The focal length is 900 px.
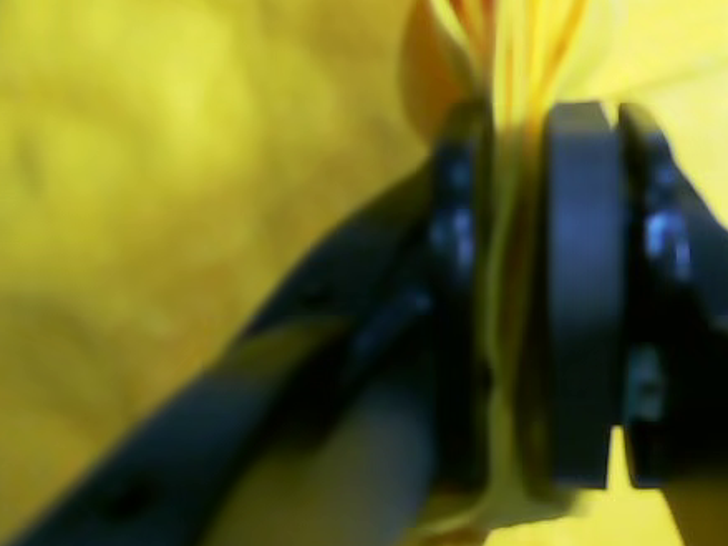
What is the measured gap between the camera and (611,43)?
184mm

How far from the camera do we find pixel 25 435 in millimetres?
195

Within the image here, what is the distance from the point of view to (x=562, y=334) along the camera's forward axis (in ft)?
0.30

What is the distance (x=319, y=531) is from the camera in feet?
0.26

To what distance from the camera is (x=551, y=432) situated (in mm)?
97

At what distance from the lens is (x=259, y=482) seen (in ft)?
0.23

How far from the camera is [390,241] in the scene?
94mm

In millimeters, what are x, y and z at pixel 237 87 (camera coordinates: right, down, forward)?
(-23, -35, 174)

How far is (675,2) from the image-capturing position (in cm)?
19.3

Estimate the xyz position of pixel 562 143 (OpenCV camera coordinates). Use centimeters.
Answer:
(2.2, -1.4, 9.7)

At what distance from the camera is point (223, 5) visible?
0.17 meters

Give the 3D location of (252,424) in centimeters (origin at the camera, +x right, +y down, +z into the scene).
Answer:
(-0.8, 1.1, 7.2)
